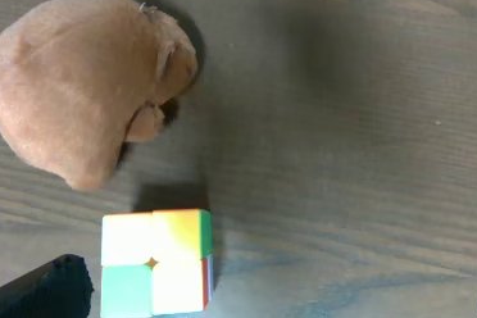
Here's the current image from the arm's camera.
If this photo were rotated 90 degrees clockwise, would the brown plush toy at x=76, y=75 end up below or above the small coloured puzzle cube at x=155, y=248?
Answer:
Above
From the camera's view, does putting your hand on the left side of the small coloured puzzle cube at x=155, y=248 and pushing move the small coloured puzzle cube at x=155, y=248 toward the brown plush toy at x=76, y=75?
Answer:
No
